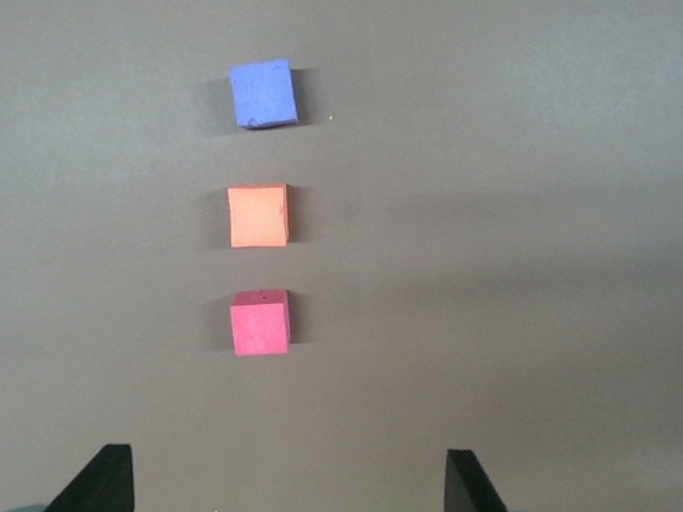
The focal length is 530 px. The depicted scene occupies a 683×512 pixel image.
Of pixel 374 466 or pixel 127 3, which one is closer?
pixel 127 3

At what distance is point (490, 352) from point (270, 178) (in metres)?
0.345

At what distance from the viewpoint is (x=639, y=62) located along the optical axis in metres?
0.610

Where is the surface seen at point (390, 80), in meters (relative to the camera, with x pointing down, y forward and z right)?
(-0.196, 0.602, 0.055)

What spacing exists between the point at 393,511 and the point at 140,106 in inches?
23.76

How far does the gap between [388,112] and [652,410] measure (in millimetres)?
511

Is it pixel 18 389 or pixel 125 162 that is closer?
pixel 125 162

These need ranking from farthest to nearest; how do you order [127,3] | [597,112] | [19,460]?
[19,460] > [597,112] > [127,3]

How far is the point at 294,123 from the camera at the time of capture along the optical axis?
1.989 feet

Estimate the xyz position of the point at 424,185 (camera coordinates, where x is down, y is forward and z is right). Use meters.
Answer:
(-0.082, 0.625, 0.097)

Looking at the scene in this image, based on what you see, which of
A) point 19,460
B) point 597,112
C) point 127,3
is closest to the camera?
point 127,3

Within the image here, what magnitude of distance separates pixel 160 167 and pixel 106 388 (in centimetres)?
28.8

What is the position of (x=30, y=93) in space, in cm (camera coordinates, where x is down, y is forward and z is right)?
(-18.2, 58.6, -34.8)

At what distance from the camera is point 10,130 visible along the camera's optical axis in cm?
59.2

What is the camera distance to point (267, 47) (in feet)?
1.933

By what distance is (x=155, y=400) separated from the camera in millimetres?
660

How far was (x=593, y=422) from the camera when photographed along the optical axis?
0.691 m

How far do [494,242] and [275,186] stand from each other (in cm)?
27.0

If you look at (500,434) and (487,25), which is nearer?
(487,25)

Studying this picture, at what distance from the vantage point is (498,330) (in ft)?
2.170

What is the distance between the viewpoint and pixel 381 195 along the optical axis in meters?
0.625

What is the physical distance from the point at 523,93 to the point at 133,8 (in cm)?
44.0

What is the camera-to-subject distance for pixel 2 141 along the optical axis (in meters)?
0.594
